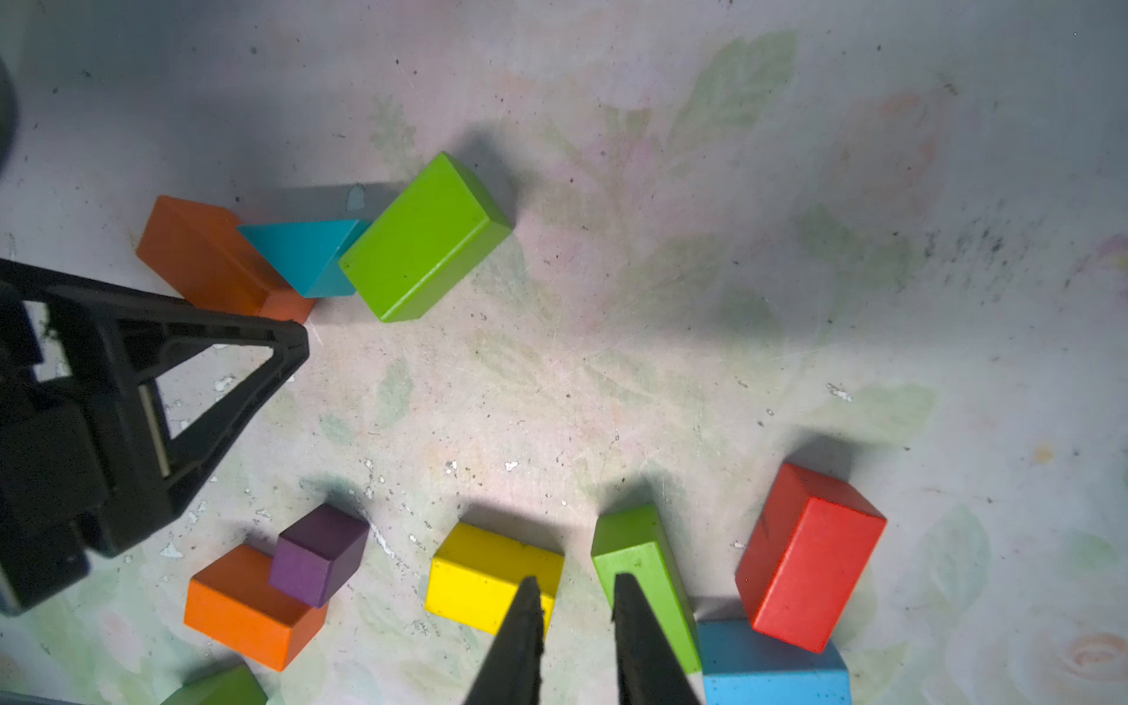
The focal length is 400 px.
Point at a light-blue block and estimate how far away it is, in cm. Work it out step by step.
Location: (770, 664)
Edge pixels: (702, 662), (843, 662)
Size in the image = 843 - 702 = 141 px
Physical size ≈ 5.7 cm
Distance = focal length × physical size / size in the image = 400 × 5.7 / 141 = 16.2 cm
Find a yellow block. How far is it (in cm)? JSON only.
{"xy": [482, 581], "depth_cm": 17.8}
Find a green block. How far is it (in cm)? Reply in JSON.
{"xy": [640, 550], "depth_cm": 16.3}
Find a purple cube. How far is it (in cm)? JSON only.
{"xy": [318, 555], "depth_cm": 18.9}
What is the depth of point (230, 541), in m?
0.232
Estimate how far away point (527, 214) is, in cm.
17.4
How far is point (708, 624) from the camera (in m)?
0.194
